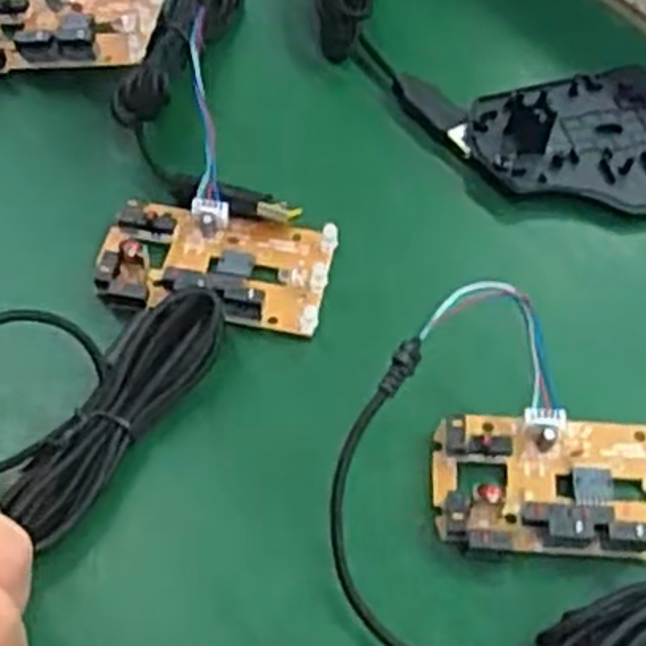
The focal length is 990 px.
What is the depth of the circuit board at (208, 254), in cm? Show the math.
Endpoints: (103, 237), (330, 276)
Physical size ≈ 7.9 cm
Apparent size = sqrt((330 - 103)^2 + (276 - 237)^2) = 230 px
Depth = focal length * physical size / apparent size = 990 * 7.9 / 230 = 34.0 cm
